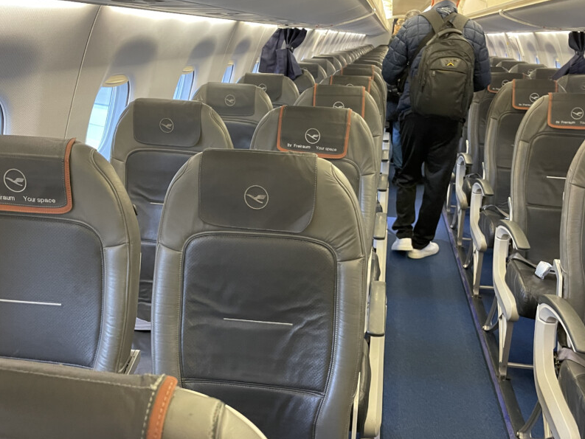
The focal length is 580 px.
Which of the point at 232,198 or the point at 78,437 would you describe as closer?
the point at 78,437

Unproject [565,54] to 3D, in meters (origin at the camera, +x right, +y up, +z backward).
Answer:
(5.01, 3.03, -10.66)

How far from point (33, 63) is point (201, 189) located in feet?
7.11

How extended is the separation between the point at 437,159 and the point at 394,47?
96 cm

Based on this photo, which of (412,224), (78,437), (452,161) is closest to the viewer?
(78,437)

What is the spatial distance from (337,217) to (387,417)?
1.87 meters

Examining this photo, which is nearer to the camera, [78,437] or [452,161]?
[78,437]

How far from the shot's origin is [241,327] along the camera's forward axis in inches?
68.4

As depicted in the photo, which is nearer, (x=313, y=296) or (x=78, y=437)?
(x=78, y=437)

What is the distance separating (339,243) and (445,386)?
2.14 meters

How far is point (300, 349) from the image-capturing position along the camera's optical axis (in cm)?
171

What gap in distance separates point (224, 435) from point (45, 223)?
1483 millimetres

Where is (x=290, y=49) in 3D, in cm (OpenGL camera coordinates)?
(-3, 217, -746)

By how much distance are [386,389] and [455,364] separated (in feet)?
1.90

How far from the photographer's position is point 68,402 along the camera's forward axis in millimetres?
499

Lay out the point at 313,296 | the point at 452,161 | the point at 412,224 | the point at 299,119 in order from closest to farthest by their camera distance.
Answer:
the point at 313,296 → the point at 299,119 → the point at 452,161 → the point at 412,224

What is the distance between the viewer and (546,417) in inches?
92.6

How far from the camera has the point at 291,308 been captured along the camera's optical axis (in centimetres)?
170

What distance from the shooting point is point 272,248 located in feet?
5.53

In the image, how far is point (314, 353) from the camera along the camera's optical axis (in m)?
1.71

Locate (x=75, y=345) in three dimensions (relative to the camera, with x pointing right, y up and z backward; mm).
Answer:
(-691, -403, -1840)

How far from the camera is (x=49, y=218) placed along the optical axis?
179cm

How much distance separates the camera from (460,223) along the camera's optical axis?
554cm
